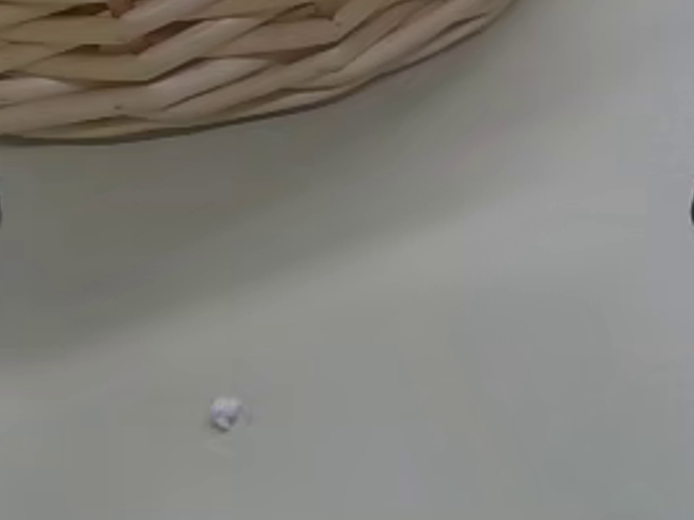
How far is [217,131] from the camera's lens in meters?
0.18

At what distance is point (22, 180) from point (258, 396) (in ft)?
0.21

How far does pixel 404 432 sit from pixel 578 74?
78mm

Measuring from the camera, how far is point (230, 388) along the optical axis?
0.495 feet

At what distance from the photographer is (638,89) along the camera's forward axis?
183 millimetres

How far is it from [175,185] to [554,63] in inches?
2.83

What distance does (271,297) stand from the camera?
0.16m

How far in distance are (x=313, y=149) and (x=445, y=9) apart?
0.03m

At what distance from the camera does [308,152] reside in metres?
0.18

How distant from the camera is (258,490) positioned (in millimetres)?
140

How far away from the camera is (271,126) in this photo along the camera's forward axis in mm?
183

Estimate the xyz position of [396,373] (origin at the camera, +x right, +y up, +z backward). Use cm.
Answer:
(0.7, -1.6, -15.1)

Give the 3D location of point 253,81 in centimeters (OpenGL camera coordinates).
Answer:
(-1.6, 3.1, -17.4)

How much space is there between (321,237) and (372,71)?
0.03 meters

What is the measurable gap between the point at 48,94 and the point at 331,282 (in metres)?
0.06

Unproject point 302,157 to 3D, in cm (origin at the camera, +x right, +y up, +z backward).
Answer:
(-0.8, 1.8, -17.8)

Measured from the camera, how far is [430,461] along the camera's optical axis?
0.14 meters

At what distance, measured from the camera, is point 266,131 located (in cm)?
18.2
